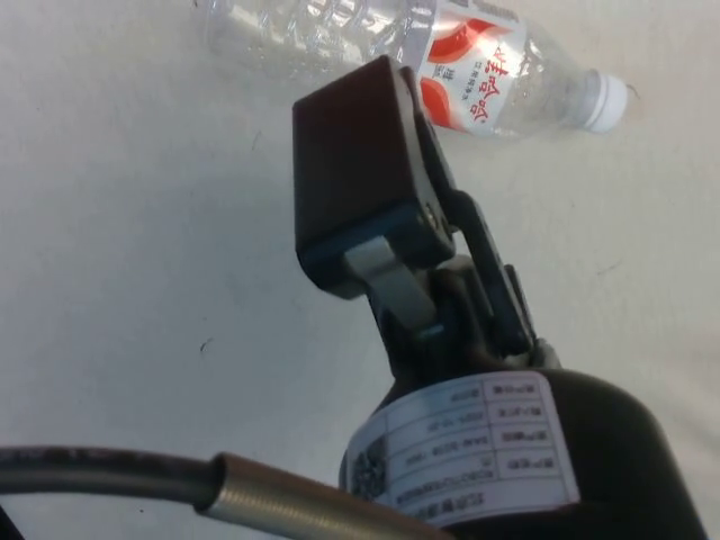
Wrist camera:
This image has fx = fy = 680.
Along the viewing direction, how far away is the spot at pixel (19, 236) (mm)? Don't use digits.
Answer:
Four hundred fifty-seven millimetres
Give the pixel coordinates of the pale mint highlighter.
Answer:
Not in the image
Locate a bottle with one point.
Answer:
(474, 69)
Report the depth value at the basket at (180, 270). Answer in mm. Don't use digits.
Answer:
Not visible
